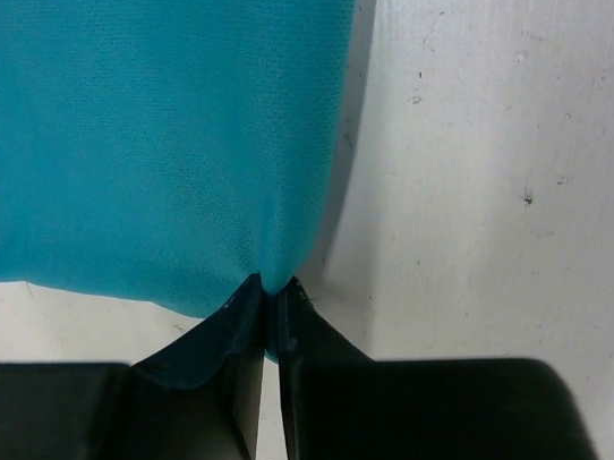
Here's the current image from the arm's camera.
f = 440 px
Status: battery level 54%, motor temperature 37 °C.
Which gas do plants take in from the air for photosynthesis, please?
Carbon dioxide.

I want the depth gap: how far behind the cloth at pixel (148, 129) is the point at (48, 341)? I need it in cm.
8.5cm

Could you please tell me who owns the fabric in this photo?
Sorry, the photo can't tell me that.

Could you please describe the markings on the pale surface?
Small dark specks and scuffs.

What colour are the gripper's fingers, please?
The gripper's fingers are black.

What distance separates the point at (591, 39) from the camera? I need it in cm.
9.6cm

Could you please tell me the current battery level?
It's 54%.

